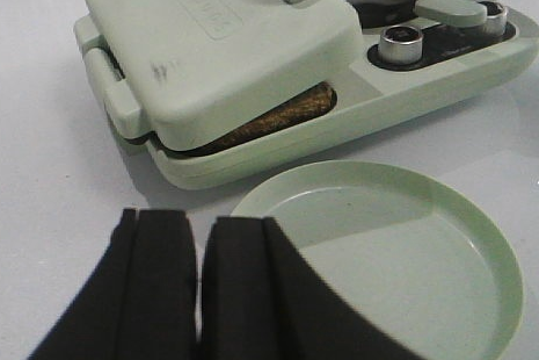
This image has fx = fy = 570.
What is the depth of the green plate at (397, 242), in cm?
35.6
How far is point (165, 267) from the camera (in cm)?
9.4
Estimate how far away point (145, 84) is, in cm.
40.9
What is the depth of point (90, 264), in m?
0.405
